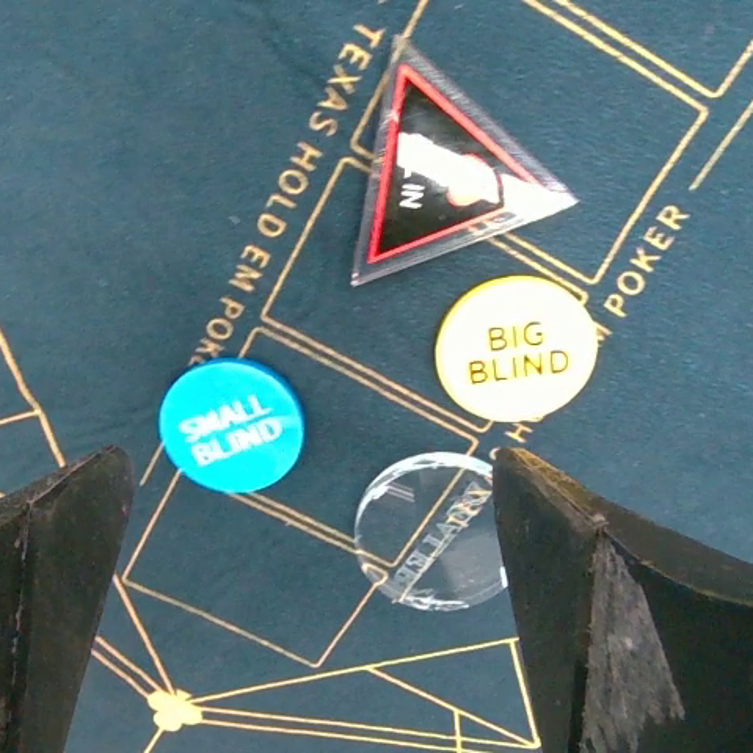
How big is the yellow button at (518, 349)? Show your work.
Physical size ≈ 5.2 cm
Edges: (435, 349), (596, 349)
Size in pixels = 596 - 435 = 161 px
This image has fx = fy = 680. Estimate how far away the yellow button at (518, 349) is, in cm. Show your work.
Depth = focal length × physical size / size in pixels = 680 × 5.2 / 161 = 22.0 cm
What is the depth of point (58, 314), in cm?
23.1
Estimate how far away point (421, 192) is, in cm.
20.4
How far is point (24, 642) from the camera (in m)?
0.101
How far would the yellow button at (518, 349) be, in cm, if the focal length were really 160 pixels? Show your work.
Depth = focal length × physical size / size in pixels = 160 × 5.2 / 161 = 5.2 cm
